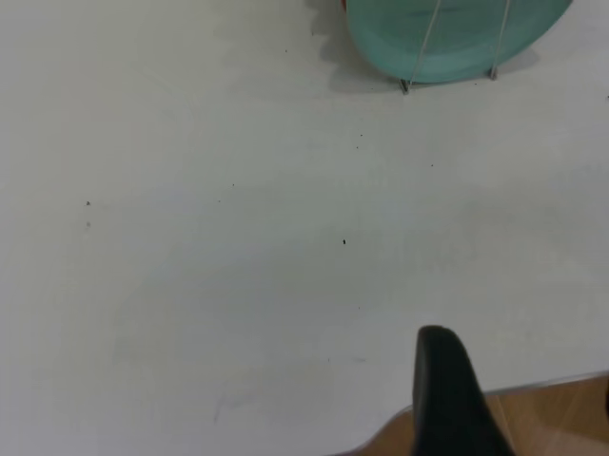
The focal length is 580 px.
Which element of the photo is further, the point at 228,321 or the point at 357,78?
the point at 357,78

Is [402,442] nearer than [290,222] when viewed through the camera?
Yes

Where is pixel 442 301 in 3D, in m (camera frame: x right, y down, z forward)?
(0.101, 0.051, 0.447)

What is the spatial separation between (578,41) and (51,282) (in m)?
0.520

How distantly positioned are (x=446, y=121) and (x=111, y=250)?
30.8cm

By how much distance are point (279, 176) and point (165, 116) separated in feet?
0.404

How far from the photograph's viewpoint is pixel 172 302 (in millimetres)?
450

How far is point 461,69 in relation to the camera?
1.761 feet

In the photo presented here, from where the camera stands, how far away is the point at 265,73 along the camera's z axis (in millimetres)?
550

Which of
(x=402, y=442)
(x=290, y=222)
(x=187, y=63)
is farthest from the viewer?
(x=187, y=63)

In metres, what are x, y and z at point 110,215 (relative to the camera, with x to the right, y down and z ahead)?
(-0.165, -0.016, 0.485)

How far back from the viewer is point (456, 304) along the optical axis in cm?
44.5

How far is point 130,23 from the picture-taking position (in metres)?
0.580

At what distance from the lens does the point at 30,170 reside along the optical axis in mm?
505

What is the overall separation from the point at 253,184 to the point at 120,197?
112 millimetres

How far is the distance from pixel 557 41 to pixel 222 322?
1.355 feet

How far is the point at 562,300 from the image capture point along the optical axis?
17.56 inches

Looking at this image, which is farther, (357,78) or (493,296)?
(357,78)

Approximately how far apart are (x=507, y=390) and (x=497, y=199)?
15.6cm

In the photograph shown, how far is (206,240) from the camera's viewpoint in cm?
47.3

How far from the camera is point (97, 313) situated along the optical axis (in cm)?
44.7

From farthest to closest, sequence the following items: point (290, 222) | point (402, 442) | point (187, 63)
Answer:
point (187, 63)
point (290, 222)
point (402, 442)

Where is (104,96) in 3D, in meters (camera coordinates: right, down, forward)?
(-0.190, -0.128, 0.540)
